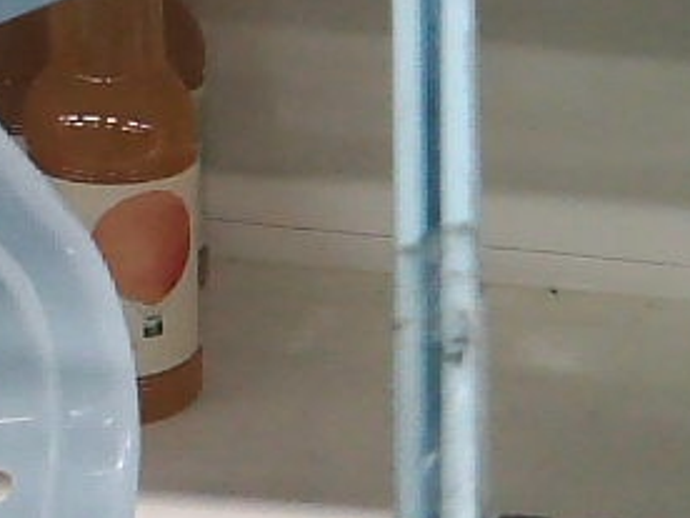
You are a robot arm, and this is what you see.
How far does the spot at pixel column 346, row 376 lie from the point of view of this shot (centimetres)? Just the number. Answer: 50.0
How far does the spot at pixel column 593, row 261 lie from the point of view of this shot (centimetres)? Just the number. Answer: 60.0
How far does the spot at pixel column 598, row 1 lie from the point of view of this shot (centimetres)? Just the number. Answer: 54.0
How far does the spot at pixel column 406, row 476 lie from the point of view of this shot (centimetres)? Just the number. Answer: 10.4
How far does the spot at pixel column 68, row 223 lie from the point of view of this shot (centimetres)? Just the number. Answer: 21.9
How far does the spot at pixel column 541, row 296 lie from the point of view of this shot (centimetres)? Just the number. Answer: 57.7
